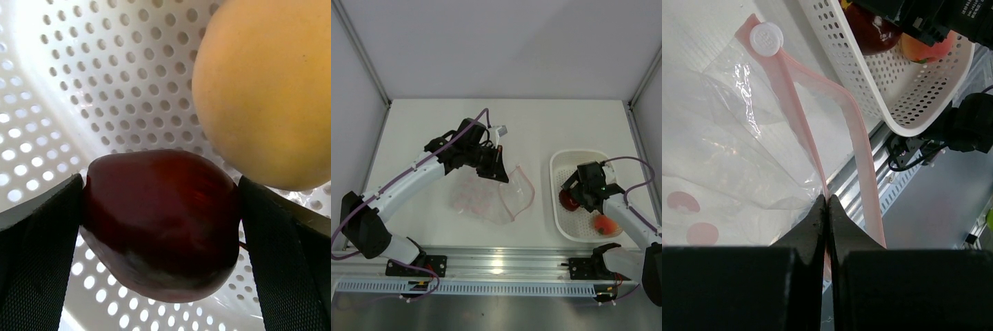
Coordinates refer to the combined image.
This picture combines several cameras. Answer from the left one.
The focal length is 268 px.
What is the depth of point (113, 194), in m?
0.134
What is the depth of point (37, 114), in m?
0.194
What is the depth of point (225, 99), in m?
0.096
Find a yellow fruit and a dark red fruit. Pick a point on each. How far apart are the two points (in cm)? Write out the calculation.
Yellow fruit: pixel (289, 89), depth ≈ 8.3 cm
Dark red fruit: pixel (162, 221), depth ≈ 12.2 cm
Difference across the image ≈ 6.4 cm
Depth difference = 12.2 − 8.3 = 3.9 cm
Total distance = √(difference across the image² + depth difference²) = √(6.4² + 3.9²) = 7.5 cm
